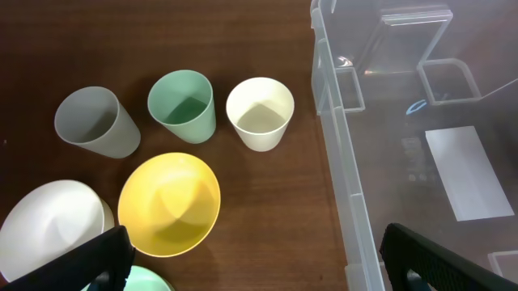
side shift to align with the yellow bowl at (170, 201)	left 11.8 cm
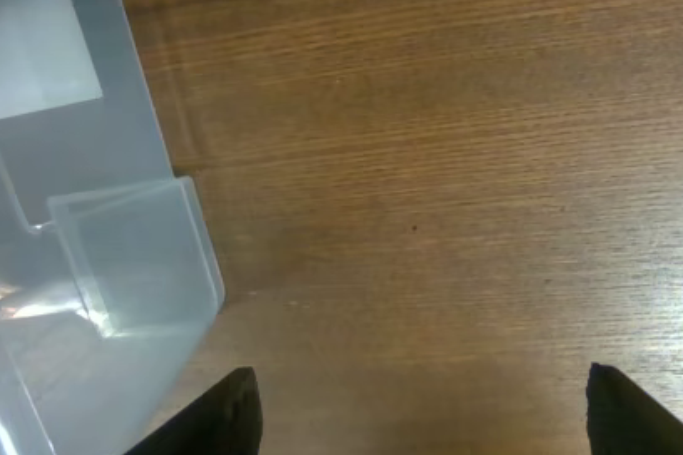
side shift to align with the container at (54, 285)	left 18.1 cm
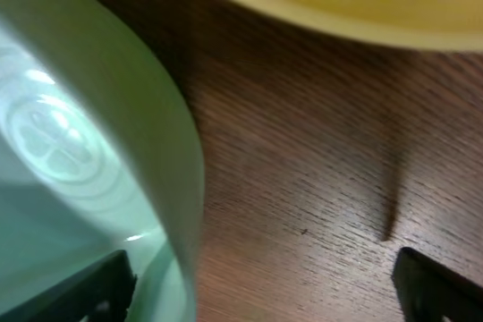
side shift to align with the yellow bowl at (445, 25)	right 4.4 cm
